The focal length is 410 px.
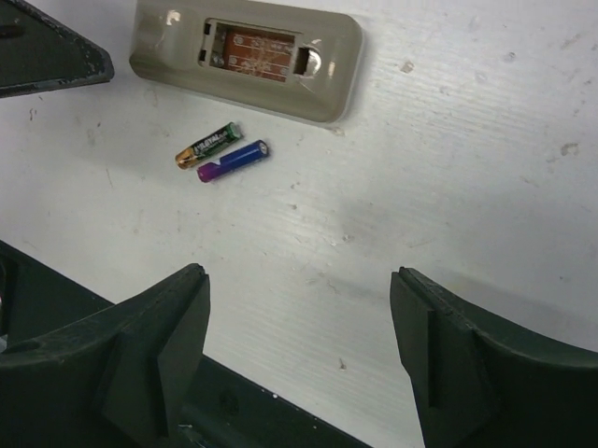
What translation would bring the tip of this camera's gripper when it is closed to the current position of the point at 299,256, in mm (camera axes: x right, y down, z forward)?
(0, 0, 74)

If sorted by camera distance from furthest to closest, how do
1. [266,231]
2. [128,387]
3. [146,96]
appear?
1. [146,96]
2. [266,231]
3. [128,387]

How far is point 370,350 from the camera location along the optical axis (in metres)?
0.214

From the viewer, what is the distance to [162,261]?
0.867ft

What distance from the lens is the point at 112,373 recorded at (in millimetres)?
76

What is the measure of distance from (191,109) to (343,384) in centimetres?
17.9

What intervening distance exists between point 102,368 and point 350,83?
16.1 cm

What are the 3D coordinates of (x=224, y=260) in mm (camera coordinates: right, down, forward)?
(-44, 22, 244)

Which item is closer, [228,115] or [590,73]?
[590,73]

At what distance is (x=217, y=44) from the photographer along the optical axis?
205 millimetres

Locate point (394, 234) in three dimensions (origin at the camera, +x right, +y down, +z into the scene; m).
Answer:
(0.047, 0.005, 0.200)

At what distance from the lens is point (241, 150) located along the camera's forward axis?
219 millimetres

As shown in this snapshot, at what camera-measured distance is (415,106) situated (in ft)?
0.616

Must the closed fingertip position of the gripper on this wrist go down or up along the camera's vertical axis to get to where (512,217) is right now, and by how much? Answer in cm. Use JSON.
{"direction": "up", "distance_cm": 2.1}

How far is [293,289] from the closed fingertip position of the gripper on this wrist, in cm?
8.0

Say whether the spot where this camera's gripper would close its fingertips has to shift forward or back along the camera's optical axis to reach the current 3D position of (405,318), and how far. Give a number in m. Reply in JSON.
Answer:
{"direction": "back", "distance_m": 0.019}

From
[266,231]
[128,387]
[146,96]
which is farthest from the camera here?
[146,96]

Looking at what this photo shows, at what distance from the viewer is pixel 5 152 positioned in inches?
12.41

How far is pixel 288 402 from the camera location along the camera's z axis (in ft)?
0.786

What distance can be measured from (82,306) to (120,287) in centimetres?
4.3

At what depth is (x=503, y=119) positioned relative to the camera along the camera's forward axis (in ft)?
0.570

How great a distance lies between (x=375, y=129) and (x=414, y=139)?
2.0cm

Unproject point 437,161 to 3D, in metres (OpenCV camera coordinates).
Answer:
(0.065, -0.029, 0.187)

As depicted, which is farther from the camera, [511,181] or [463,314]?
[511,181]

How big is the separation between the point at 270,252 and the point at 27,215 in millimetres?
212

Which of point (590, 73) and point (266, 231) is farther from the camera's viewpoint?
point (266, 231)

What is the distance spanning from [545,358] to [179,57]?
209mm
